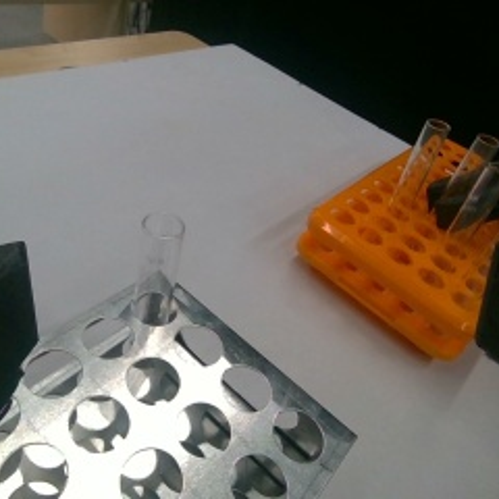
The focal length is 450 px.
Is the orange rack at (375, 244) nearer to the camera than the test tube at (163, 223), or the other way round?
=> The test tube.
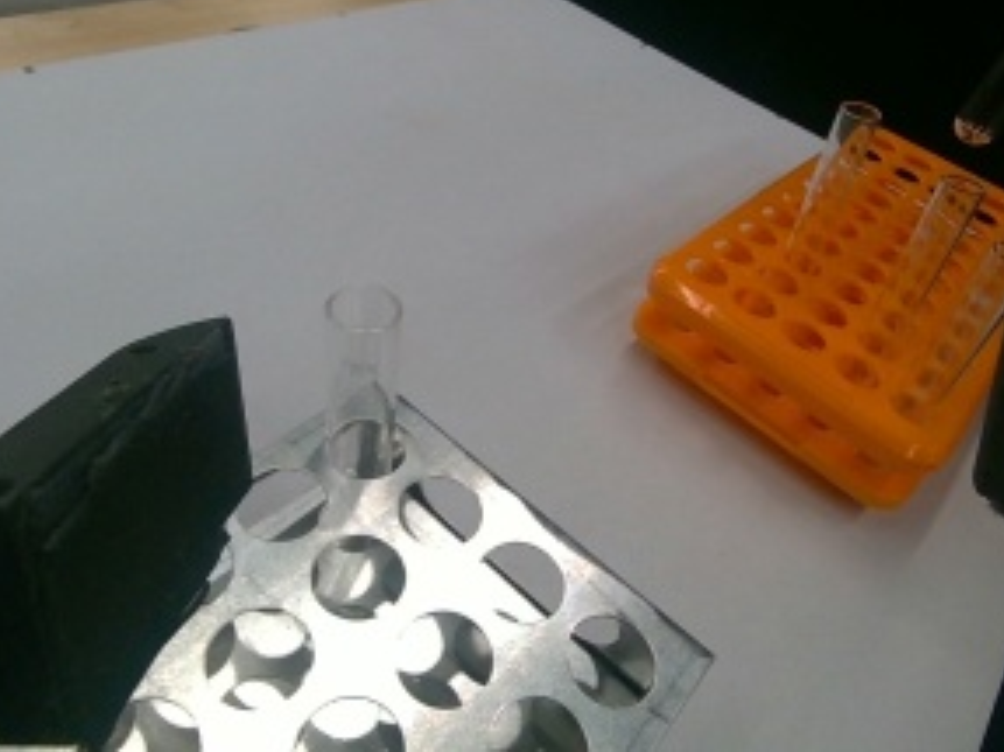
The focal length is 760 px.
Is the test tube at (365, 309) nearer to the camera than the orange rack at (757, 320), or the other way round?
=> The test tube.
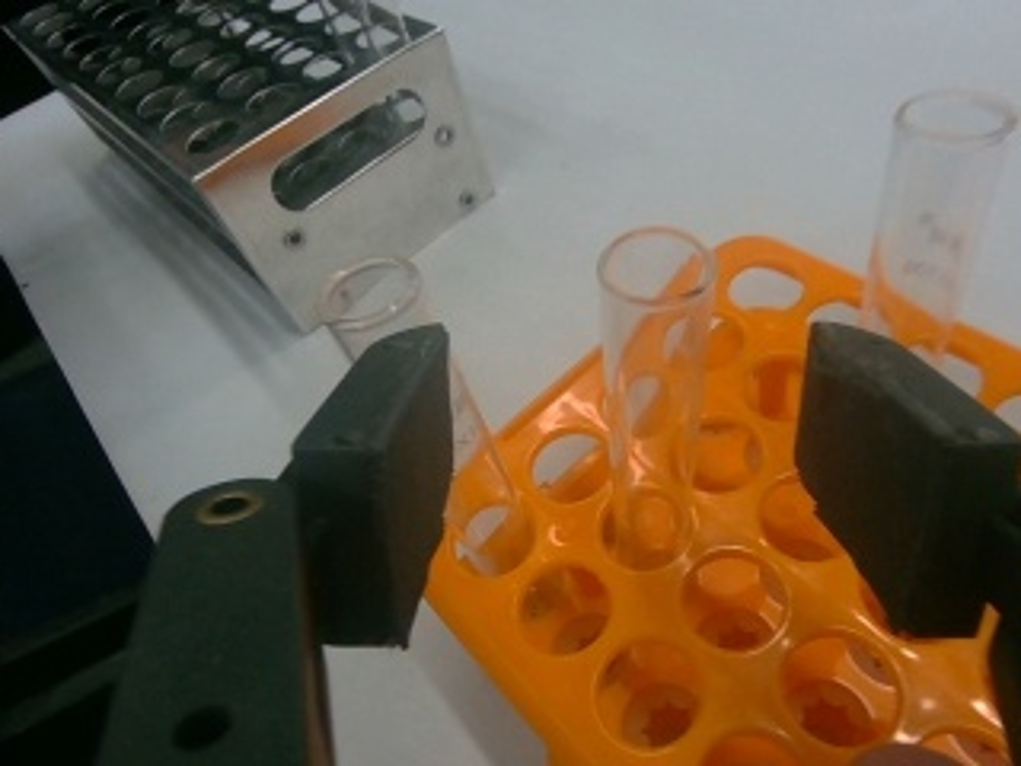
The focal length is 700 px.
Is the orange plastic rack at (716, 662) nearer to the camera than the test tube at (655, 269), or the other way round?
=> The test tube.
